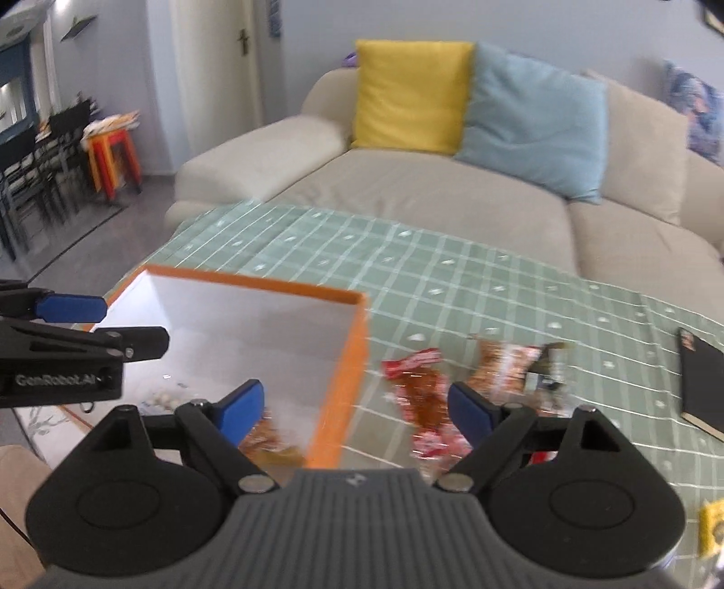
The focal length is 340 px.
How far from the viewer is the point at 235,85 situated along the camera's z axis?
221.4 centimetres

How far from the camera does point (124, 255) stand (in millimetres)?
1392

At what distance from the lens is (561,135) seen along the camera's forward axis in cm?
71.9

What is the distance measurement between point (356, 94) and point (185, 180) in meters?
0.69

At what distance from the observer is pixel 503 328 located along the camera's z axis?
438 millimetres

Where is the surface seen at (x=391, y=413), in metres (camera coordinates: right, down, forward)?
(0.037, 0.116, 0.351)

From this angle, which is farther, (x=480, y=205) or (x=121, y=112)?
(x=121, y=112)

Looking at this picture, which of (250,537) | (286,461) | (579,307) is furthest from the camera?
(579,307)

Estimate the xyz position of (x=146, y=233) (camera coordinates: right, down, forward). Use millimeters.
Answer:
(-1130, -385, 1538)

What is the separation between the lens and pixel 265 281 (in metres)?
0.34

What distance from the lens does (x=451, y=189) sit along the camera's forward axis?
75.3 centimetres

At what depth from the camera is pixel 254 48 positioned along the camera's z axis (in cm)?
214.1

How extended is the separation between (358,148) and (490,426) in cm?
110.9

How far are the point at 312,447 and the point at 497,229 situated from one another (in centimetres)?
57.7

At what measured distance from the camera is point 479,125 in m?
0.83

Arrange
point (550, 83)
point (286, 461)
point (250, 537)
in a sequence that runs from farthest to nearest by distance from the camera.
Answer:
point (550, 83) → point (286, 461) → point (250, 537)

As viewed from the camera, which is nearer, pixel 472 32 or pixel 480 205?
pixel 480 205

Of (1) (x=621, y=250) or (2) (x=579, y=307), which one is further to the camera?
(1) (x=621, y=250)

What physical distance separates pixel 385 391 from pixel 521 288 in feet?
0.97

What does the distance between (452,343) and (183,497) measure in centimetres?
40.4

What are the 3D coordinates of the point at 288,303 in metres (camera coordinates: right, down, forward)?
(-0.073, -0.001, 0.353)

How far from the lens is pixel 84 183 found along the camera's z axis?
85.06 inches

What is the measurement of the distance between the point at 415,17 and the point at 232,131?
1.94m
